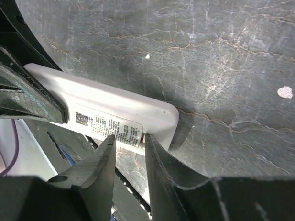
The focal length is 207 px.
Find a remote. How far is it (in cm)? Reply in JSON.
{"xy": [121, 107], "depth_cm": 14.7}
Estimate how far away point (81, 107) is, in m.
0.15
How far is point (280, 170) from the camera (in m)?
0.12
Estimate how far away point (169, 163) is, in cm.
9.0
